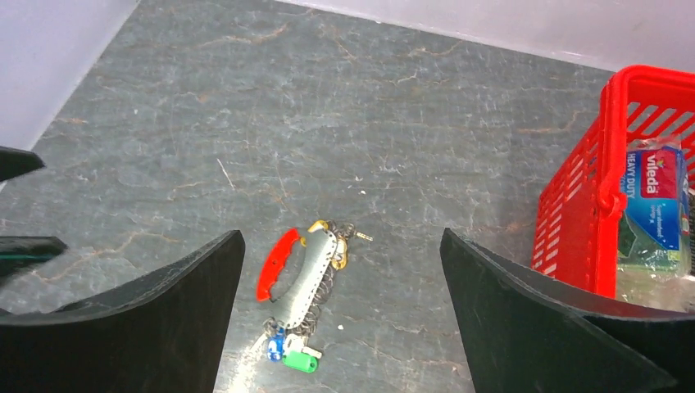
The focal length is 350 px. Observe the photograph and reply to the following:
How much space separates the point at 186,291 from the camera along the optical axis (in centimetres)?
9.7

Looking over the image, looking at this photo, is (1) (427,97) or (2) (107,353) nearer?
(2) (107,353)

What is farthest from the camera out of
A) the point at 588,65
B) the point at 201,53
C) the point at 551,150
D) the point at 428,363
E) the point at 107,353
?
the point at 201,53

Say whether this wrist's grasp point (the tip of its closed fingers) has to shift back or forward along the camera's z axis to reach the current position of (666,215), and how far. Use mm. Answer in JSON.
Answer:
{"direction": "forward", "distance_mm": 178}

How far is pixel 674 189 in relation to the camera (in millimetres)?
336

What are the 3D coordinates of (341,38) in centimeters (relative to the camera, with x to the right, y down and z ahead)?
(-0.9, -30.7, 67.8)

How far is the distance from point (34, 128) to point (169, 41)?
30.0cm

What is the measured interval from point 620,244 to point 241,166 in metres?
0.518

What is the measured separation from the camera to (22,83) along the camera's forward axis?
645 millimetres

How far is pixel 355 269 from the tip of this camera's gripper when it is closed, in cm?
37.7

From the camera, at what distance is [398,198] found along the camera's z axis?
1.805 ft

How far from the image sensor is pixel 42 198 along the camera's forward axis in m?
0.597

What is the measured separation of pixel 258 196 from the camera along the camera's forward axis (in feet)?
1.865

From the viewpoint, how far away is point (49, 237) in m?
0.211

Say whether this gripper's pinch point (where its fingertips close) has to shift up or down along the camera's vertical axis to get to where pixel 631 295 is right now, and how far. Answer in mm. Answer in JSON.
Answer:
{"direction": "down", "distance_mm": 78}

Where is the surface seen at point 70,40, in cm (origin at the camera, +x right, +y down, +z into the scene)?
(-54.9, -31.3, 69.7)

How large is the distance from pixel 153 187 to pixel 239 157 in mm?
152

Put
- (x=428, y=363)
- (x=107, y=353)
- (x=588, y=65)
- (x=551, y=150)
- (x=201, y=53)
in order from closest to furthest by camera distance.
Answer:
(x=107, y=353) → (x=428, y=363) → (x=551, y=150) → (x=588, y=65) → (x=201, y=53)

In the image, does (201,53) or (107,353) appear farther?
(201,53)

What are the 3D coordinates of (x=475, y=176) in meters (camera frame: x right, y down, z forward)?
(0.204, -0.033, 0.555)

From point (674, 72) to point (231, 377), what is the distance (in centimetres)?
60.1

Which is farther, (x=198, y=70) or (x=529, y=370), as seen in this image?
(x=198, y=70)

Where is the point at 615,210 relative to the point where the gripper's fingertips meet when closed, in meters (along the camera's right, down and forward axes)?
(0.216, -0.007, 0.128)

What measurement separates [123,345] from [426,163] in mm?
536

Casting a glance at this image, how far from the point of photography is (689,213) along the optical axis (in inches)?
13.91

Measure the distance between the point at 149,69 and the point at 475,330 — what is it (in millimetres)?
771

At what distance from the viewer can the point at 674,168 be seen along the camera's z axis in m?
0.343
